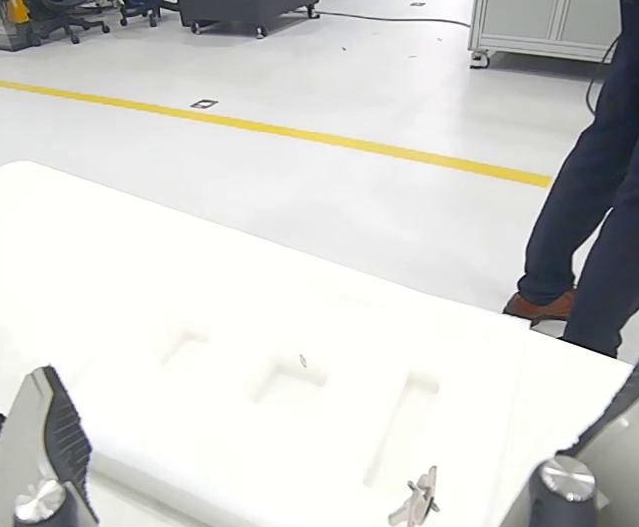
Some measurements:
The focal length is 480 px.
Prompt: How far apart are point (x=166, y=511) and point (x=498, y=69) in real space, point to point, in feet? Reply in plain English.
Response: Point (x=498, y=69) lies at a distance from point (x=166, y=511) of about 10.6 ft.

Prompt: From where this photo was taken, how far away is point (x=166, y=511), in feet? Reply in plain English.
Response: Seen from the camera, point (x=166, y=511) lies at a depth of 0.9 ft.

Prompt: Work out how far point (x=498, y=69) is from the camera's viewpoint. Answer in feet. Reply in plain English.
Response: Point (x=498, y=69) sits 9.8 ft from the camera.

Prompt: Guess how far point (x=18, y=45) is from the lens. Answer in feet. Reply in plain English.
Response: Point (x=18, y=45) lies at roughly 14.8 ft from the camera.

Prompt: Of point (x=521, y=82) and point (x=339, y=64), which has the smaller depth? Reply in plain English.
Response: Of point (x=521, y=82) and point (x=339, y=64), nearest the camera position is point (x=521, y=82).

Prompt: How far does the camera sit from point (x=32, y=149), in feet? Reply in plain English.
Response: The estimated depth of point (x=32, y=149) from the camera is 8.2 ft.

